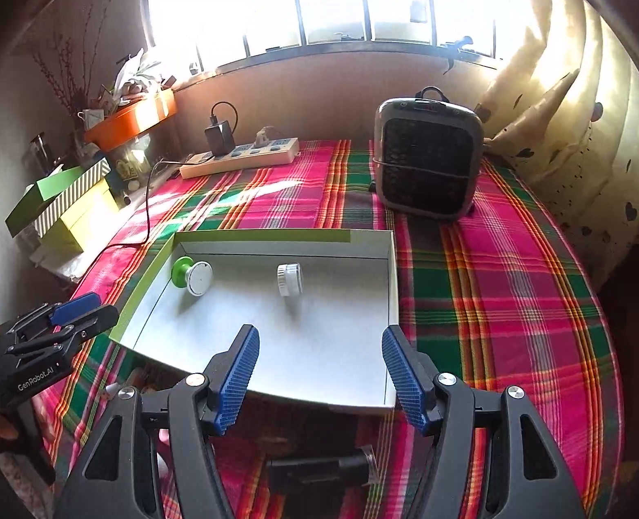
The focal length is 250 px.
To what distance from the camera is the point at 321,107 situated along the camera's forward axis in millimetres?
488

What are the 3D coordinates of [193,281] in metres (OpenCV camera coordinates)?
(-0.119, 0.021, 0.217)

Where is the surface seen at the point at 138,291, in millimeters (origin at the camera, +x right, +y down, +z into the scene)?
(-183, 31, 206)

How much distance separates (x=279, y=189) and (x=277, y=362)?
0.841ft

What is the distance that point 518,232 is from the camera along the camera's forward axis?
0.24 meters

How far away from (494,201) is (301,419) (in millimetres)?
362

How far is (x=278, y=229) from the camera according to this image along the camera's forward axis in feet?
0.76

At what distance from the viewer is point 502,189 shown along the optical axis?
316mm

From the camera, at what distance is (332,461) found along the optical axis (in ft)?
0.36

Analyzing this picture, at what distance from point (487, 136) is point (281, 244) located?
45.7 centimetres

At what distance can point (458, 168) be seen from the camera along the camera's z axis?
211 mm

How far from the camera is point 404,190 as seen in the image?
0.843ft

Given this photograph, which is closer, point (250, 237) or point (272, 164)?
point (250, 237)

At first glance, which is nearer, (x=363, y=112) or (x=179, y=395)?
(x=179, y=395)

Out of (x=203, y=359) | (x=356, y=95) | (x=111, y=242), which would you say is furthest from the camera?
(x=356, y=95)

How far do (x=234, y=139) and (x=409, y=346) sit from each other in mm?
646

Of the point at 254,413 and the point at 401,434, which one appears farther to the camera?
the point at 254,413

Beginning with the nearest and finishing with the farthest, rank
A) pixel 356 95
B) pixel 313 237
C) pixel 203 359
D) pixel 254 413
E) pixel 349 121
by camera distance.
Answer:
pixel 254 413 → pixel 203 359 → pixel 313 237 → pixel 356 95 → pixel 349 121

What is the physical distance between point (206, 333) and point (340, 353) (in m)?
0.12

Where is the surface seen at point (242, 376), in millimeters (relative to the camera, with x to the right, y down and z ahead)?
(-30, 46, 88)

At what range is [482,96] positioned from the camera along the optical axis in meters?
0.33

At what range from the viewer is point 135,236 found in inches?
13.27

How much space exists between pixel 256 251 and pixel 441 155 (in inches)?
8.40
